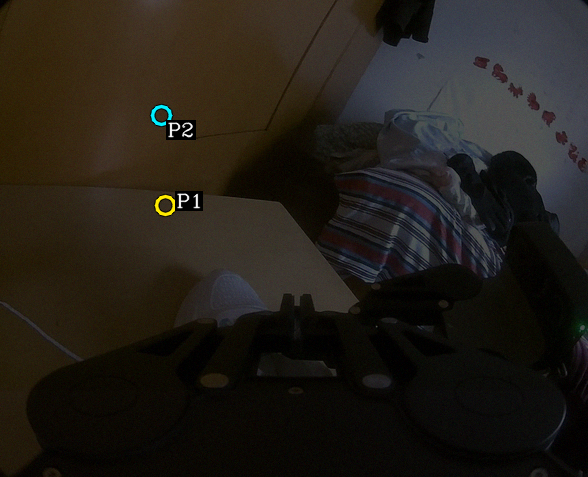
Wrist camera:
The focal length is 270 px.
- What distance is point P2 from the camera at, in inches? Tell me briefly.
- Looks like 16.6 inches.
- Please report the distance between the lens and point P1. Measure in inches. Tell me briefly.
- Roughly 17.1 inches.
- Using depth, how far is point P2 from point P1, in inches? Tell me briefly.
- Estimated: 6.6 inches.
